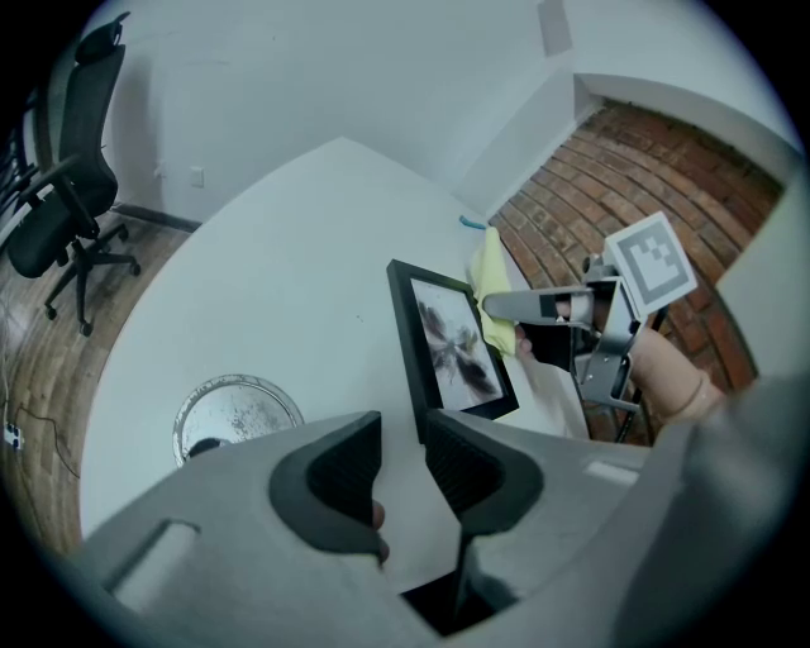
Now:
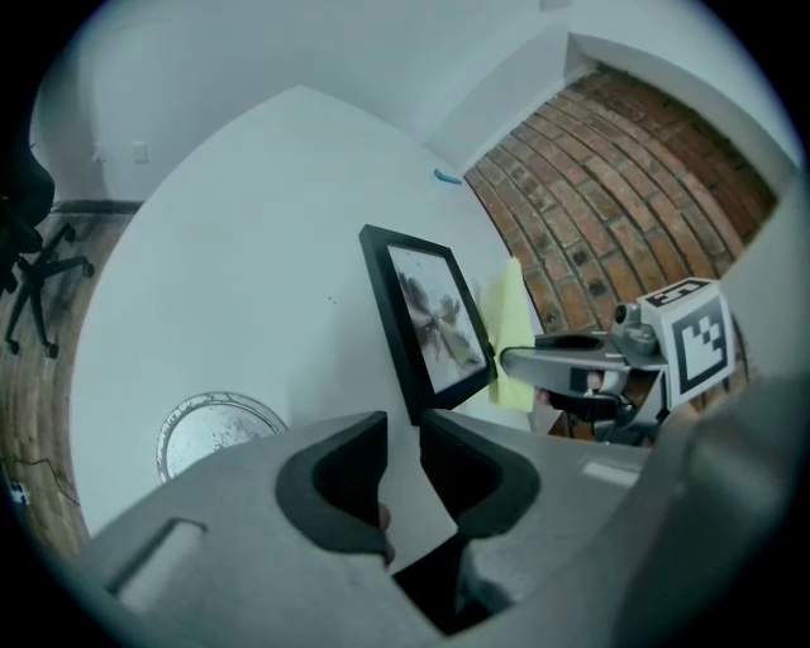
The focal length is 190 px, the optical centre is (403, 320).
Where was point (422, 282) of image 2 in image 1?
[441, 312]
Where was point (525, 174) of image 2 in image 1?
[546, 216]
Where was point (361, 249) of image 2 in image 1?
[387, 281]
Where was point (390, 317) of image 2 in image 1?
[408, 338]
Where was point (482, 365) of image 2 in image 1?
[499, 395]
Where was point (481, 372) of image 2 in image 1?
[497, 402]
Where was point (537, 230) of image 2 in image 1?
[559, 270]
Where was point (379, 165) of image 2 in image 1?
[408, 211]
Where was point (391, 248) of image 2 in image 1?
[414, 280]
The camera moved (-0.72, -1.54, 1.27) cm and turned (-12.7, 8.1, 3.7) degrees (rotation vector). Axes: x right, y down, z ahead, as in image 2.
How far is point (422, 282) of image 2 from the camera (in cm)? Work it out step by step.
Match in image 1: (441, 312)
Lens distortion: small
With the camera's turn undone = (441, 312) rotated by (12.7, -8.1, -3.7) degrees = (412, 268)
Shift in y = 268 - 282 = -14 px
Pixels from centre = 268 - 320 = -52 px
Depth = (focal length × move down - pixels from centre × move ahead) / shift = (190 × (-1.54) - (-52) × 1.27) / (-14) = (-292.6 - (-66.04)) / (-14) = -226.56 / (-14) = 16.2 cm
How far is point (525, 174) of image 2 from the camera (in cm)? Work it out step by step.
Match in image 1: (546, 216)
Lens distortion: too large to triangulate
Depth by eye ≈ 41.9 cm
